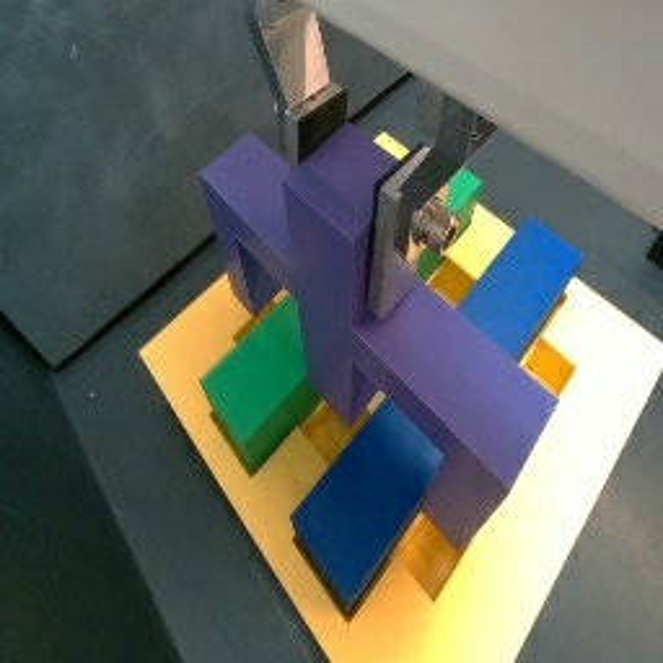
Which is farther out, the surface at (387, 620) or the surface at (198, 76)? surface at (198, 76)
Find the depth of the surface at (53, 161). Use inches. 11.7
Who's closer to the camera, the surface at (288, 216) or the surface at (22, 604)? surface at (288, 216)
Determine whether the surface at (102, 563) is positioned at a distance of less than 4 inches from the camera. Return a boolean. false
Looking at this photo, what's the depth of the surface at (516, 568) (inches)? 7.6
Can you estimate how far the surface at (53, 161) is from the surface at (102, 563) (inches)? 8.6
